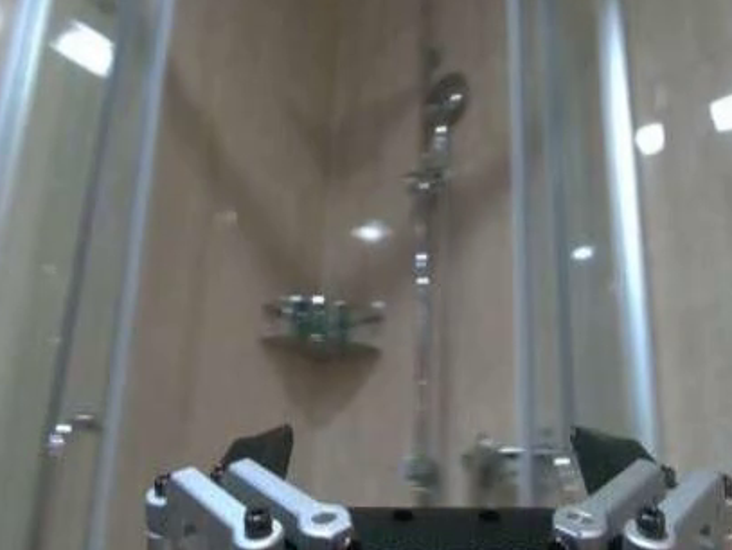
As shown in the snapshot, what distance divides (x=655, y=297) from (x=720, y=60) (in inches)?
14.57

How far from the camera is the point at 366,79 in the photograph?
65.56 inches

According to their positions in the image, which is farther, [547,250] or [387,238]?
[387,238]

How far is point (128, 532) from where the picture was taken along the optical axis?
1.088m

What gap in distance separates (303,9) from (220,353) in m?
0.796

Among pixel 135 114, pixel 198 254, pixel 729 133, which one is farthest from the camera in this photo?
pixel 198 254

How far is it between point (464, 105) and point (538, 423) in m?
0.815

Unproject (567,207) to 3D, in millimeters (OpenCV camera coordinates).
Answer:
(309, -78, 874)

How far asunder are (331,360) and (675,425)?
82.5cm

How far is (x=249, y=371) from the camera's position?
1.378 meters

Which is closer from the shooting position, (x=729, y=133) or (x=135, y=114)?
(x=135, y=114)

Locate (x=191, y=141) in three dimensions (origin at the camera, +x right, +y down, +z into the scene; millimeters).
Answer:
(-393, -229, 1335)

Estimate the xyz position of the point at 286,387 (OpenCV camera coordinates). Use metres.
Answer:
(-0.194, 0.206, 1.461)

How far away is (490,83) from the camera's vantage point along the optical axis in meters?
1.394

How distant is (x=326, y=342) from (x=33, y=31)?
2.535ft

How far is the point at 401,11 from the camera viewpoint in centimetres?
163.5

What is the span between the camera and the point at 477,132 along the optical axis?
1390mm

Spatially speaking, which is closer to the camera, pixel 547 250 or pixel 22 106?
pixel 547 250

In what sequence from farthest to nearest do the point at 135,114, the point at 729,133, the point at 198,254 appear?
the point at 198,254 > the point at 729,133 > the point at 135,114

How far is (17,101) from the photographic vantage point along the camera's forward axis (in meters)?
1.065

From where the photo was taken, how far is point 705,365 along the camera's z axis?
0.983 metres

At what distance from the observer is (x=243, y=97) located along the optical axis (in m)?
1.465

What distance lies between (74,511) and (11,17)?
752mm
